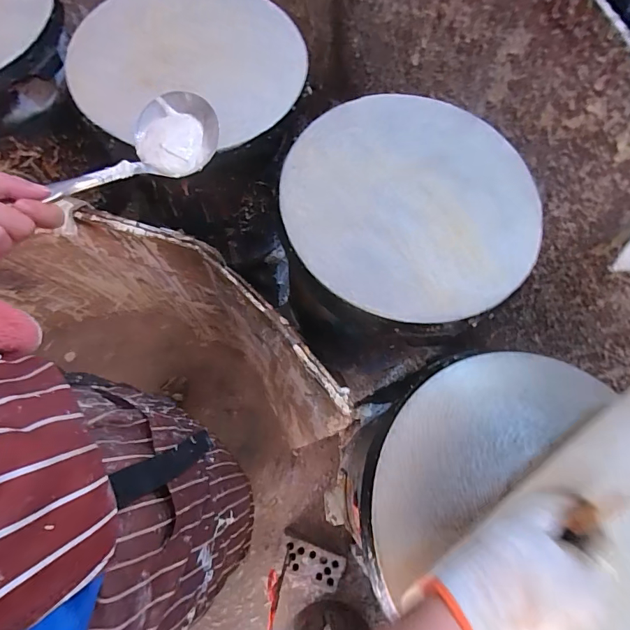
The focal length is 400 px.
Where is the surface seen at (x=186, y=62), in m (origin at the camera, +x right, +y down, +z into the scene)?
(-0.215, -0.420, 0.668)

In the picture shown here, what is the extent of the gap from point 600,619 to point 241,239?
0.828 meters

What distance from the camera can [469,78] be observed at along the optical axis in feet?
2.864

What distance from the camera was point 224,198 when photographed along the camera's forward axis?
2.507 ft

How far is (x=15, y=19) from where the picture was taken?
26.89 inches

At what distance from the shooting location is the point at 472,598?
0.877 feet

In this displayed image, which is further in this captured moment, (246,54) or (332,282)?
(246,54)

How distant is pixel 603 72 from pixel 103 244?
0.878 metres

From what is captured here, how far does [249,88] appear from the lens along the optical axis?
0.670 metres

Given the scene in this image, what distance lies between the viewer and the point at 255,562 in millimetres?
1198

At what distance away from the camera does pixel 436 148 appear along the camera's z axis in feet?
1.964

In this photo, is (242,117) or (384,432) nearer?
(384,432)

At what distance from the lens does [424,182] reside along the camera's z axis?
575 mm

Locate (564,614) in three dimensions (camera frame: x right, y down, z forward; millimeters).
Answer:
(161, 193, 259)

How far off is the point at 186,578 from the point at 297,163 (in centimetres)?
55.6

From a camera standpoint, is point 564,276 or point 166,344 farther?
point 166,344

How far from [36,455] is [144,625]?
0.264m

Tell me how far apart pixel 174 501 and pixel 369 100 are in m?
0.631

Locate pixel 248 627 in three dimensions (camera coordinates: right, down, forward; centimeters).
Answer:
(-18.9, 88.6, 113.7)

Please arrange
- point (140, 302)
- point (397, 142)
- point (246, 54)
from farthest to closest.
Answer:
point (140, 302), point (246, 54), point (397, 142)

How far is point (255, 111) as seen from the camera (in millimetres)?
646

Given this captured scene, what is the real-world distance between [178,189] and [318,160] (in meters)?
0.286

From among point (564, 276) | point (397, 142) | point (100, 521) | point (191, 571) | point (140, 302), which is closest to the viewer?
point (100, 521)
